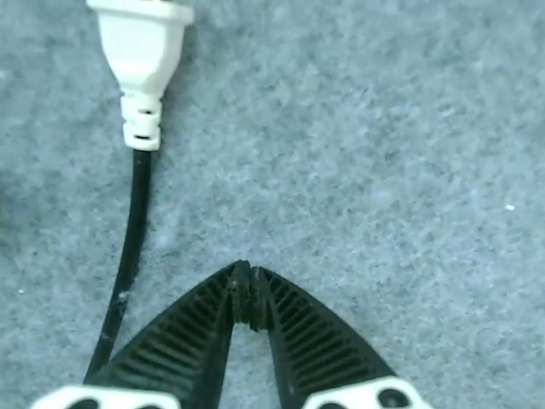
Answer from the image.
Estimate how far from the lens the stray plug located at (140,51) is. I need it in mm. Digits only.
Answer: 102
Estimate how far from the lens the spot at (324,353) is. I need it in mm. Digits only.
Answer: 90
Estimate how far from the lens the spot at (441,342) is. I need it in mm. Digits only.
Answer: 127
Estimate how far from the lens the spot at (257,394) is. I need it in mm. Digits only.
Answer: 139
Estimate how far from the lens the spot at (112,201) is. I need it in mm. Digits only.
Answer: 126
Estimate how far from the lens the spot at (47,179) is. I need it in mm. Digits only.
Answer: 127
